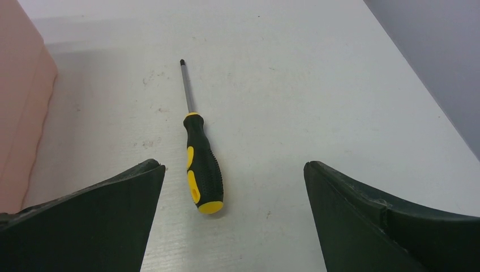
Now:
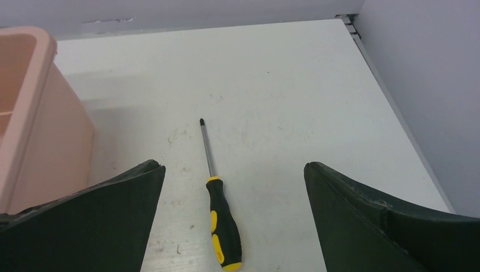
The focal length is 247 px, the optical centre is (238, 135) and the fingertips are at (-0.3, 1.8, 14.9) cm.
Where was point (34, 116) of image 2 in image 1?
out of view
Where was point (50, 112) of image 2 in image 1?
out of view
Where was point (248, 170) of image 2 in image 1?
[234, 109]
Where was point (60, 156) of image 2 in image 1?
out of view
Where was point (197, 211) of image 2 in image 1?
[172, 152]
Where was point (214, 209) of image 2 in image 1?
[191, 145]
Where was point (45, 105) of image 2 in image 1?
out of view
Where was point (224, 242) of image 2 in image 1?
[201, 178]
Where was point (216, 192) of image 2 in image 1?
[194, 128]
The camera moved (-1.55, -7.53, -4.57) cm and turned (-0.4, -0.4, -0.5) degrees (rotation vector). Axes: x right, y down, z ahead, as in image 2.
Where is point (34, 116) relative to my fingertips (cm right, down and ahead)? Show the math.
Match in image 1: out of view, so can't triangulate
Depth: about 19.9 cm
Right of the camera: about -16.7 cm
Down from the camera: about -1.6 cm
Offset = (right, down, depth) - fingertips = (-16.7, -1.6, 19.9) - (-0.3, 1.8, 14.9) = (-16.4, -3.4, 5.0) cm
Would closing now pinch that exact spot? no
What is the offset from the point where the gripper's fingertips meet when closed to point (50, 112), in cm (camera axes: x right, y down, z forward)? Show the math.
Match in image 1: out of view, so can't triangulate
Depth: about 22.4 cm
Right of the camera: about -17.3 cm
Down from the camera: about -2.1 cm
Offset = (right, down, depth) - fingertips = (-17.3, -2.1, 22.4) - (-0.3, 1.8, 14.9) = (-17.0, -3.9, 7.5) cm
Would closing now pinch that exact spot? no
